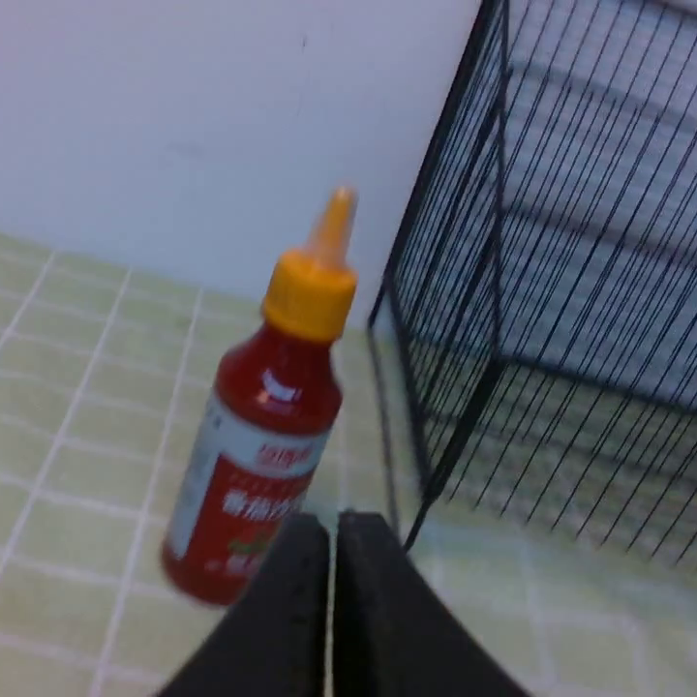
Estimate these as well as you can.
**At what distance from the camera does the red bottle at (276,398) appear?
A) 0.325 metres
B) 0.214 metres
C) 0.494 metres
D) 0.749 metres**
A

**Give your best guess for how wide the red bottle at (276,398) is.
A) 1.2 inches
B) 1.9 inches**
B

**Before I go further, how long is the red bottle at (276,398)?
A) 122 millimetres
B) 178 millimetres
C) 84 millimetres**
B

